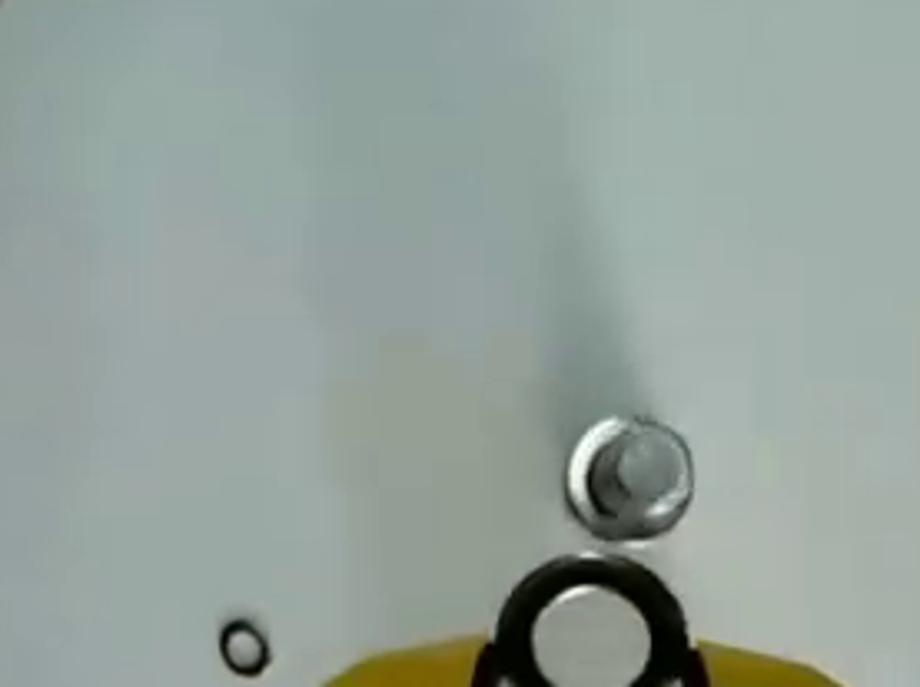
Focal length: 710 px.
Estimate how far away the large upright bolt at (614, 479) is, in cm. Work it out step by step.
Actual size ≈ 3.6 cm
Endpoints: (566, 479), (692, 479)
Size in pixels = 692 - 566 = 126 px
Depth = focal length * actual size / size in pixels = 710 * 3.6 / 126 = 20.3 cm
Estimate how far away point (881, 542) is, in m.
0.200
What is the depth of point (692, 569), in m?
0.199
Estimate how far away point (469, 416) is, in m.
0.210
